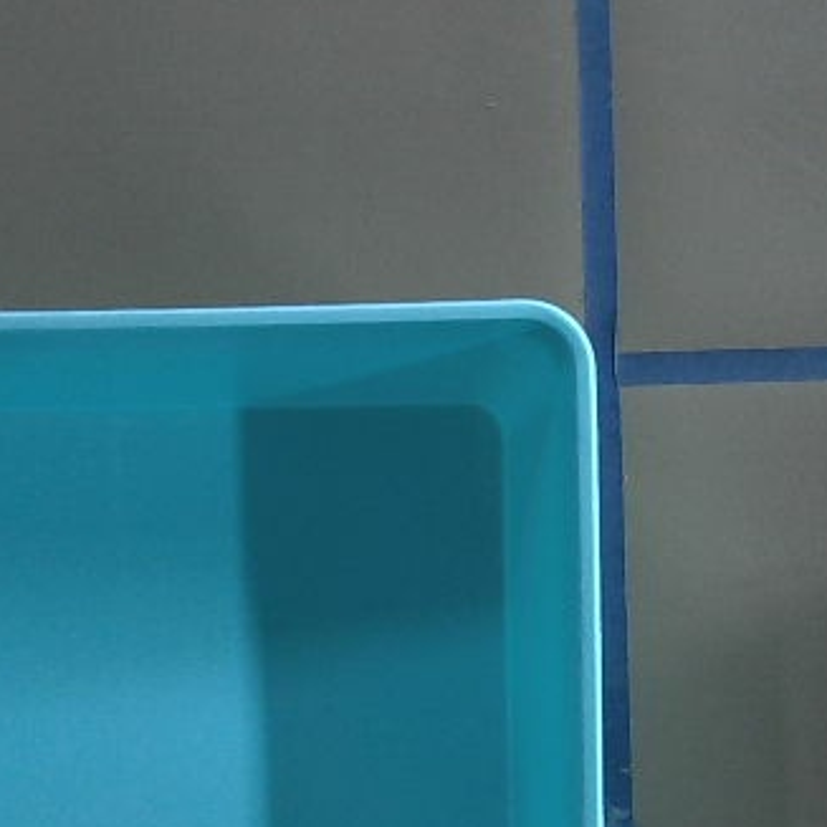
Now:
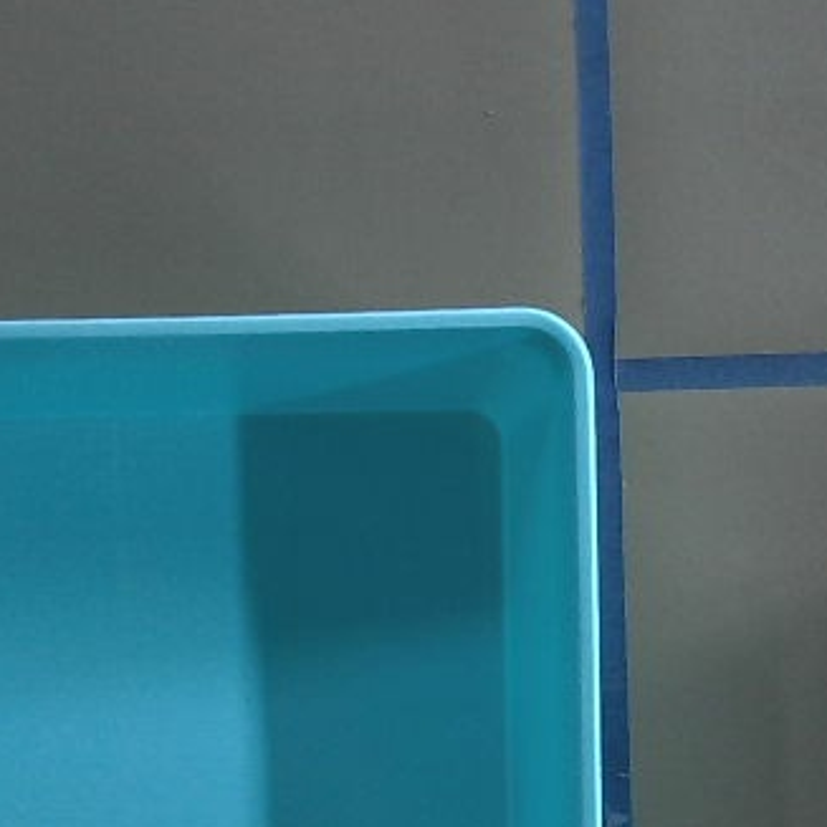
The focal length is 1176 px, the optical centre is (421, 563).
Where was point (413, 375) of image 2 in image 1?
[414, 369]
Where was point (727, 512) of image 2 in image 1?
[728, 506]
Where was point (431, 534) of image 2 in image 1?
[432, 529]
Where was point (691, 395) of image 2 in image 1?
[693, 390]
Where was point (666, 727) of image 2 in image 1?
[667, 722]
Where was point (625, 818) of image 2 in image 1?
[626, 812]
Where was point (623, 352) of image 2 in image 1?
[624, 346]
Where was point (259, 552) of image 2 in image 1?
[259, 547]
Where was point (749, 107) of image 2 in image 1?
[751, 101]
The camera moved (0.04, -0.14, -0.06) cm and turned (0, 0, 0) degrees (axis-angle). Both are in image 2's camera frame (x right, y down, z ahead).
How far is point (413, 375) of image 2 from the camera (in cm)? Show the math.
Same point in image 1: (414, 369)
Lens distortion: small
Corrected for the turn = (414, 369) rotated by (0, 0, 0) degrees = (414, 369)
Disparity in y = 369 - 375 = -6 px, too small to triangulate
Depth by eye ~ 30.4 cm
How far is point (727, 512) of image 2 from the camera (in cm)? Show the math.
Same point in image 1: (728, 506)
Lens distortion: small
Corrected for the turn = (728, 506) rotated by (0, 0, 0) degrees = (728, 506)
Disparity in y = 506 - 512 = -6 px, too small to triangulate
Depth by eye ~ 35.4 cm
